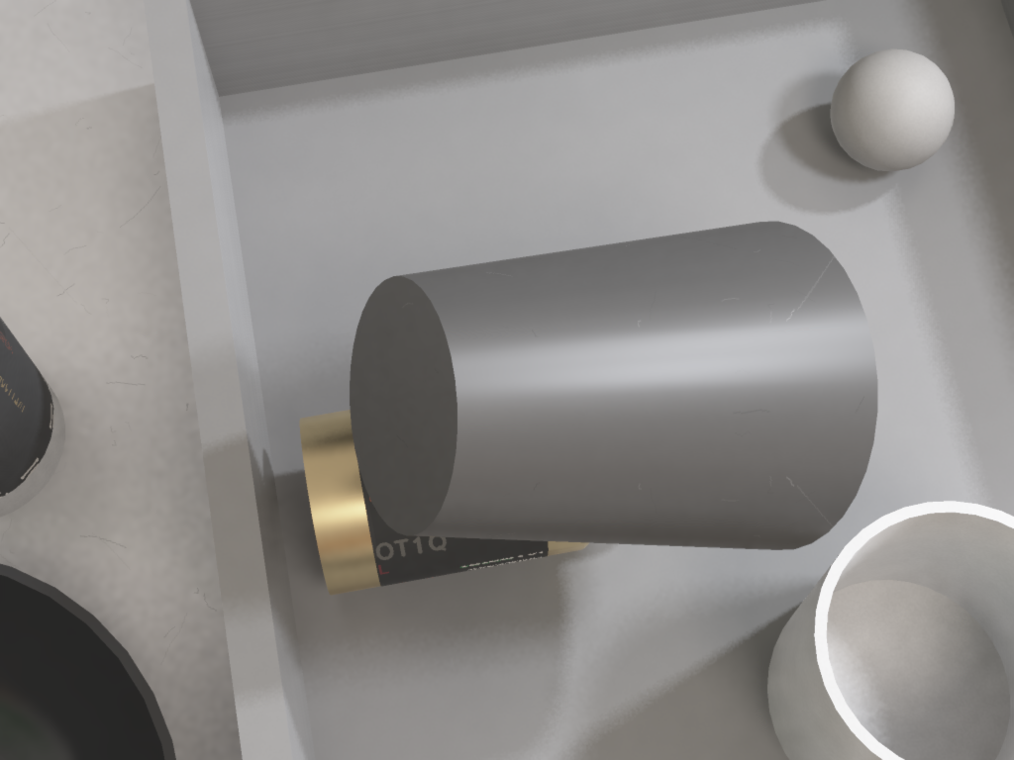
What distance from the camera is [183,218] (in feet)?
1.560

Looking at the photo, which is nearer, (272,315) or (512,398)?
(512,398)

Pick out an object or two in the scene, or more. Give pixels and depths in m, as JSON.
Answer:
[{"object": "ball", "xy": [892, 110], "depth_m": 0.530}]

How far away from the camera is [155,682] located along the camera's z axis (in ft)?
1.654

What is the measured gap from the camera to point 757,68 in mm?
577

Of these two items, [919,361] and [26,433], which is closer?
[26,433]

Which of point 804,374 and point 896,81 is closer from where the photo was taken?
point 804,374

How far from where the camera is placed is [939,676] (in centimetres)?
49.9

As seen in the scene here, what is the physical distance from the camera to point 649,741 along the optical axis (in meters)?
0.496

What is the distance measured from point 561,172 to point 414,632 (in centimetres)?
16.4

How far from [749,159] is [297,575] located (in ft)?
0.674

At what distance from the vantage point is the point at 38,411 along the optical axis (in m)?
0.500

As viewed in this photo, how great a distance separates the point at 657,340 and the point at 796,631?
0.113 m

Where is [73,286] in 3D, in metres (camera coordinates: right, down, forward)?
(-0.143, -0.031, 0.550)

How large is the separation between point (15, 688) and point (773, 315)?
25.1cm

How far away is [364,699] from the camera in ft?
1.639

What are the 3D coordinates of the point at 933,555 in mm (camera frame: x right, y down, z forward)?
(123, 51, 479)

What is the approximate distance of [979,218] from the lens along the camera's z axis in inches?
21.93
